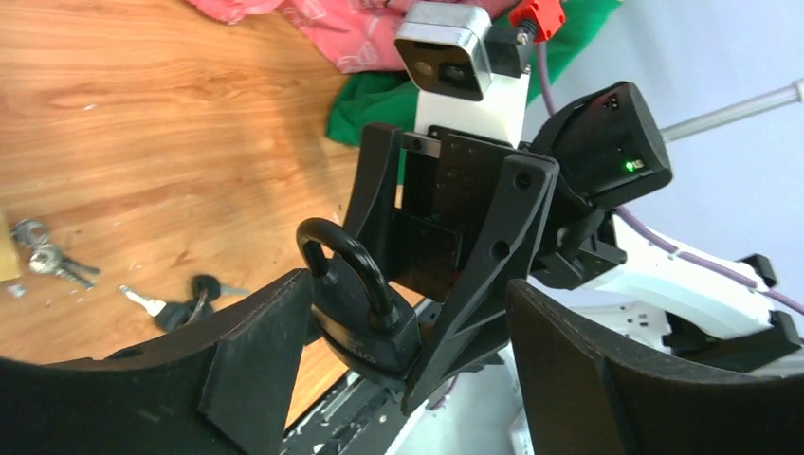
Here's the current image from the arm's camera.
What is the separation between the fingertips and the small key seen at (205, 282)? Round it.
=> Around 31 centimeters.
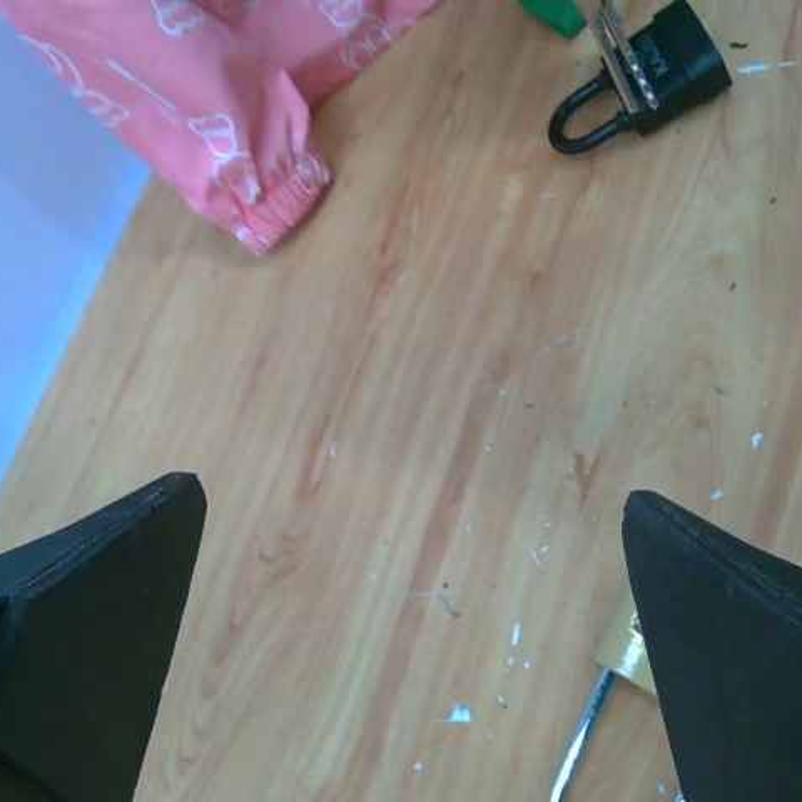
What is the separation between the fingertips and the lock seen at (665, 71)? Round it.
=> Around 29 centimeters.
